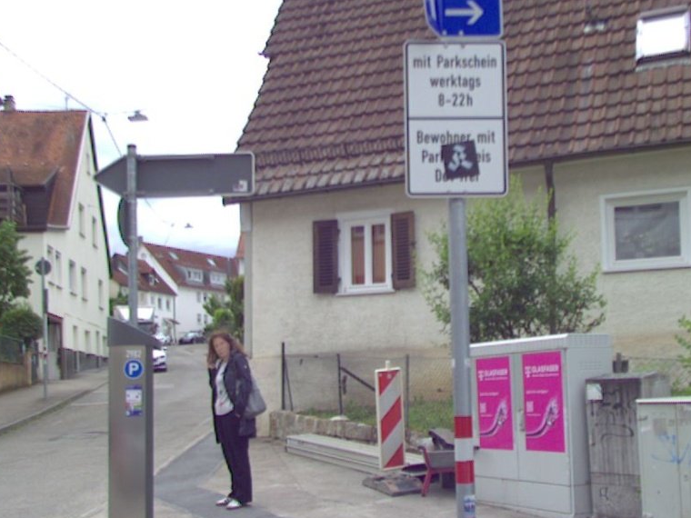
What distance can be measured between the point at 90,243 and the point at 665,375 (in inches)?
1601

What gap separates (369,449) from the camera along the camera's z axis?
1132cm

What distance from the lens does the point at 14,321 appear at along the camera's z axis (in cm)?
3297

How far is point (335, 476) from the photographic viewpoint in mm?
10508

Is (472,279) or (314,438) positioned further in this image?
(314,438)

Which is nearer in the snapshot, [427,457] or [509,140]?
[509,140]

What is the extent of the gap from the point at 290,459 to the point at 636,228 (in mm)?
5779

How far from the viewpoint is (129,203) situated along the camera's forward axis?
772cm

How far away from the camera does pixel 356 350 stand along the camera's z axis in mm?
14000

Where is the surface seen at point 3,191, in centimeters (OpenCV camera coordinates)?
(-1383, -260, 3743)

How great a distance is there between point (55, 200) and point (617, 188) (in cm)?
3265

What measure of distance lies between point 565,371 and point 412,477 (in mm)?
2747

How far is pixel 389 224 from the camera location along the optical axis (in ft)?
46.6

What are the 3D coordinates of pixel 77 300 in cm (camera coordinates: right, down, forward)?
(-1209, 185, 4119)

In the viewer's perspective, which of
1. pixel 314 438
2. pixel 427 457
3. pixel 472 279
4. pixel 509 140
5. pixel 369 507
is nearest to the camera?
pixel 509 140

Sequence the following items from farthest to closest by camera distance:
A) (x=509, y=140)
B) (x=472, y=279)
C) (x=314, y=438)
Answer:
(x=314, y=438), (x=472, y=279), (x=509, y=140)

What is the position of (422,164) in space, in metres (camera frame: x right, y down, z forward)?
(0.31, -0.36, 3.76)

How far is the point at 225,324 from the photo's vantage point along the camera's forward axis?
256 ft

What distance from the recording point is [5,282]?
2867 cm

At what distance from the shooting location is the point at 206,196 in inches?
304

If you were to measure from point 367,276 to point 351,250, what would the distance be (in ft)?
1.72

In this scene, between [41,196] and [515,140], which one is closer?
[515,140]

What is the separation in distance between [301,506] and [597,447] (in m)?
3.01
